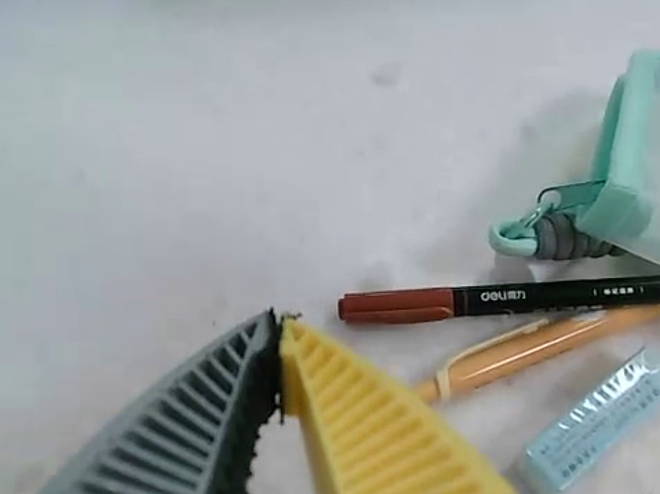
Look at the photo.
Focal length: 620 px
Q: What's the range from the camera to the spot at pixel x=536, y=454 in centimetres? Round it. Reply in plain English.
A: Maybe 19 cm.
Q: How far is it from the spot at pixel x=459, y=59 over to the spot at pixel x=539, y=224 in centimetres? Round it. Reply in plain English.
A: Approximately 14 cm.
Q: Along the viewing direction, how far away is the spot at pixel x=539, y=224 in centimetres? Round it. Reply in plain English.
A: The spot at pixel x=539, y=224 sits about 21 cm away.
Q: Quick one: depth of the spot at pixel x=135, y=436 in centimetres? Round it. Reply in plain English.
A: That's 10 cm.
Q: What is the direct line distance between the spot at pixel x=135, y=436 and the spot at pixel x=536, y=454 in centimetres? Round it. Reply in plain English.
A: Somewhere around 13 cm.
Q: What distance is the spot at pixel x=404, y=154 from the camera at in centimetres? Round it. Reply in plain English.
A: Close to 28 cm.
